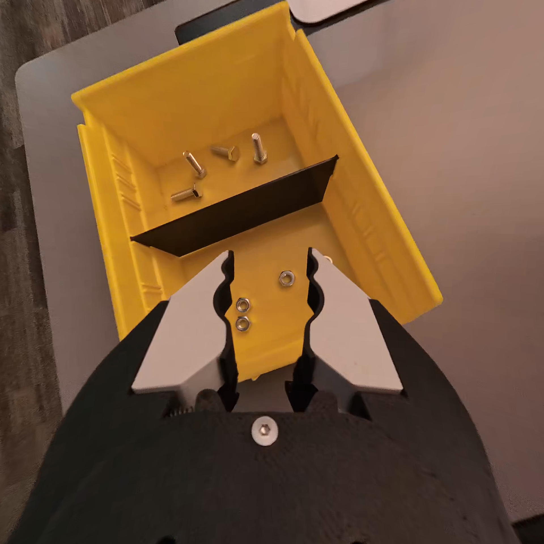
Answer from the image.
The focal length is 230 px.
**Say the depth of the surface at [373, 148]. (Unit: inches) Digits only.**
10.9

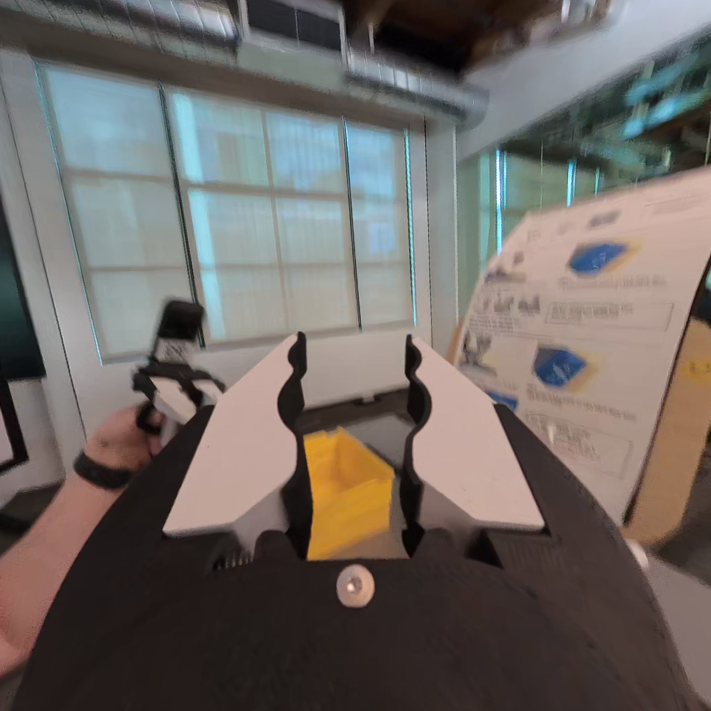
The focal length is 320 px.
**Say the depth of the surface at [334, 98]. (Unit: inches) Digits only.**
118.4

